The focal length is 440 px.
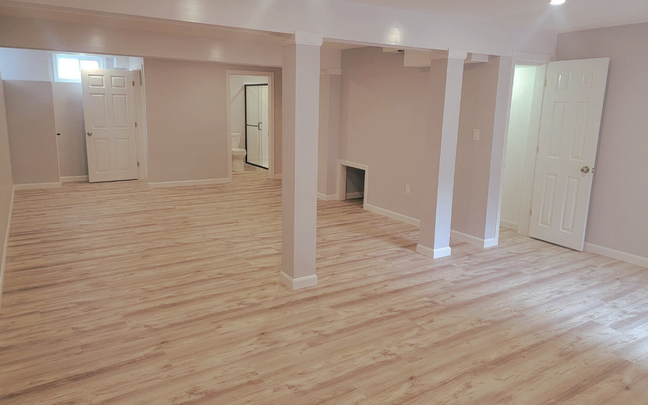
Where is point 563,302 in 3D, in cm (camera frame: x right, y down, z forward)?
(196, 82, 362)

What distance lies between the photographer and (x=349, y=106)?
22.1 ft

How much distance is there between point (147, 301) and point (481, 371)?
2.50m

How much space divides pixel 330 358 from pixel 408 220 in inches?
136

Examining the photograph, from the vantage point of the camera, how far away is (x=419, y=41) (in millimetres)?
4020

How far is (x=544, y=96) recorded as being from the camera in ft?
16.4

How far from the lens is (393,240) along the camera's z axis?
520 centimetres

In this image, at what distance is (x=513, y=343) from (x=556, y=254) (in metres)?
2.23

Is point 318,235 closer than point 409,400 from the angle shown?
No

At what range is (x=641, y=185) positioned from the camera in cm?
438

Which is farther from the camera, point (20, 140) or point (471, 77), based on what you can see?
point (20, 140)

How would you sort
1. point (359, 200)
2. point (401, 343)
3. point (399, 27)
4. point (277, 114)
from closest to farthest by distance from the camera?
point (401, 343) < point (399, 27) < point (359, 200) < point (277, 114)

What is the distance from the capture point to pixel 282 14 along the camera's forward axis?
3287 millimetres

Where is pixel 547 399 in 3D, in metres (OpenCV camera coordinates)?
(1.23, 1.08, 2.42)

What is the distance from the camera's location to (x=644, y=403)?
2402 millimetres

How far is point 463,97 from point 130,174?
649 centimetres

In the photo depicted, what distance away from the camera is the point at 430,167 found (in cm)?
456

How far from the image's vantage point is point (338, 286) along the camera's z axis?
3.84 meters

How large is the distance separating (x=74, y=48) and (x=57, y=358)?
3.79 m

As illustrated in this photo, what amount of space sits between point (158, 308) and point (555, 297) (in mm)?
3239

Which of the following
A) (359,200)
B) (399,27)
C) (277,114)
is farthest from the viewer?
(277,114)

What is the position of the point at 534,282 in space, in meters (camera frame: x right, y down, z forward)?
(1.92, 0.73, 4.02)
